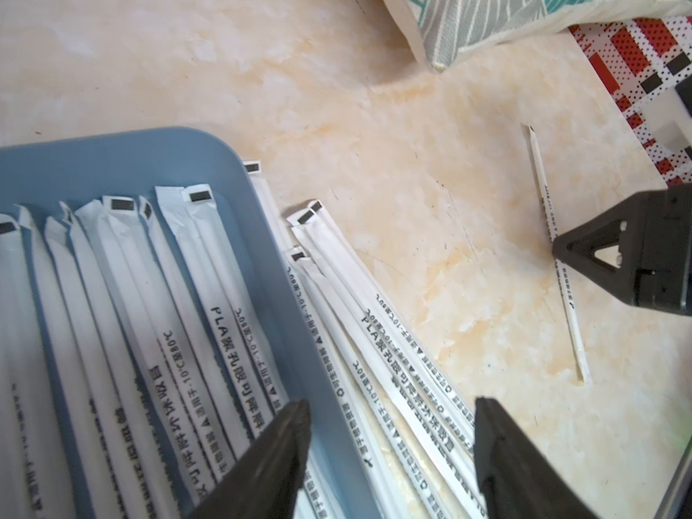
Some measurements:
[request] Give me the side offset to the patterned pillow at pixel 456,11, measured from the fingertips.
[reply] 3.7 centimetres to the right.
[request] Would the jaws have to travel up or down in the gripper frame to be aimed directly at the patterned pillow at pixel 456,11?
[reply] Up.
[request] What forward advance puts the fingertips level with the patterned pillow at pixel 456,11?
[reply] 13.9 centimetres.
